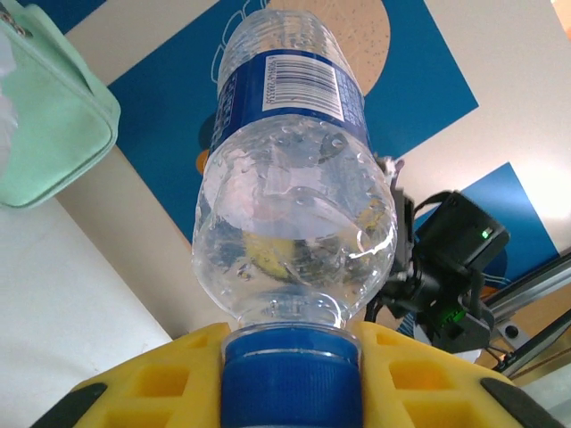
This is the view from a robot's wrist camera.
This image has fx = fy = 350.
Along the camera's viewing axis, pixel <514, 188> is 68 centimeters out.
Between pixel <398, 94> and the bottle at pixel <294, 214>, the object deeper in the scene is pixel <398, 94>.
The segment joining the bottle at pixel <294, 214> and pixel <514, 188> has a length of 75 centimeters.
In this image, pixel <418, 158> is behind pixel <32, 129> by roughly 22 centimeters.
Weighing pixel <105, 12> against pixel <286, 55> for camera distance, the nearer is pixel <286, 55>.
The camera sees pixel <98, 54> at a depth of 64 centimeters.
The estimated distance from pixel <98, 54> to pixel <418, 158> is 63 centimeters.
